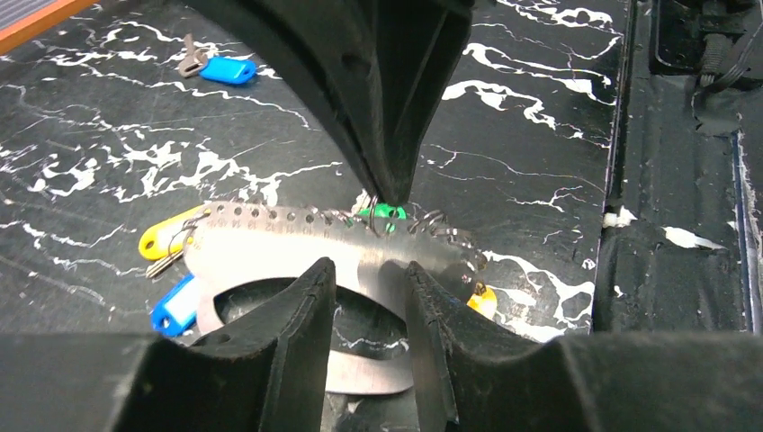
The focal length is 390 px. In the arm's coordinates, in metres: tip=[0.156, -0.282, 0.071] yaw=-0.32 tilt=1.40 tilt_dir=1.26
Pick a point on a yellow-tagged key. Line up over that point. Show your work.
Yellow-tagged key: at (155, 247)
Where the gripper would land: (372, 294)
Gap right in the image ~ -0.126 m
Gap up in the image ~ 0.037 m
Image right, in the arm's axes = (cos(yaw), sin(yaw)) = (cos(-0.32), sin(-0.32)) = (0.949, -0.315)
Image up, in the arm's axes = (-sin(yaw), cos(yaw)) = (0.315, 0.949)
Move = gap right * image right + gap up * image up = -0.126 * (0.949, -0.315) + 0.037 * (0.315, 0.949) = (-0.108, 0.075) m
Goal = tip + move = (0.156, -0.282) + (-0.108, 0.075) = (0.048, -0.207) m
Distance to move = sqrt((-0.108)**2 + 0.075**2) = 0.131 m
Lined up before the move (within 0.02 m)? 0.131 >= 0.02, so no
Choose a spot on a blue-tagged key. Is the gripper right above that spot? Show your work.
Blue-tagged key: at (173, 315)
Where the gripper would land: (372, 294)
Gap right in the image ~ -0.106 m
Gap up in the image ~ -0.002 m
Image right, in the arm's axes = (cos(yaw), sin(yaw)) = (cos(-0.32), sin(-0.32)) = (0.949, -0.315)
Image up, in the arm's axes = (-sin(yaw), cos(yaw)) = (0.315, 0.949)
Move = gap right * image right + gap up * image up = -0.106 * (0.949, -0.315) + (-0.002) * (0.315, 0.949) = (-0.101, 0.031) m
Goal = tip + move = (0.156, -0.282) + (-0.101, 0.031) = (0.055, -0.251) m
Distance to move = sqrt((-0.101)**2 + 0.031**2) = 0.106 m
Lined up (within 0.02 m)? 0.106 >= 0.02, so no
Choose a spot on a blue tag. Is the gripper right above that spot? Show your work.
Blue tag: at (228, 71)
Where the gripper would land: (372, 294)
Gap right in the image ~ -0.109 m
Gap up in the image ~ 0.179 m
Image right, in the arm's axes = (cos(yaw), sin(yaw)) = (cos(-0.32), sin(-0.32)) = (0.949, -0.315)
Image up, in the arm's axes = (-sin(yaw), cos(yaw)) = (0.315, 0.949)
Move = gap right * image right + gap up * image up = -0.109 * (0.949, -0.315) + 0.179 * (0.315, 0.949) = (-0.047, 0.204) m
Goal = tip + move = (0.156, -0.282) + (-0.047, 0.204) = (0.109, -0.078) m
Distance to move = sqrt((-0.047)**2 + 0.204**2) = 0.209 m
Lined up (within 0.02 m)? 0.209 >= 0.02, so no
